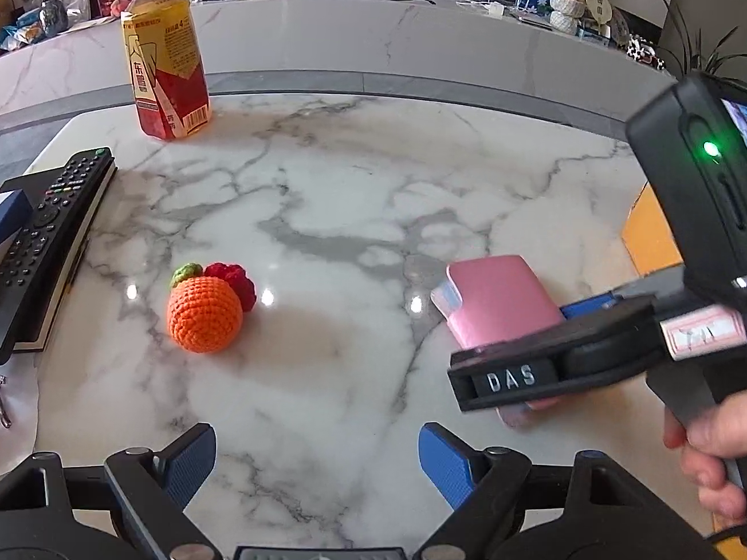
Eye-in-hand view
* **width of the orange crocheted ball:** 40mm
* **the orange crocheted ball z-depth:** 206mm
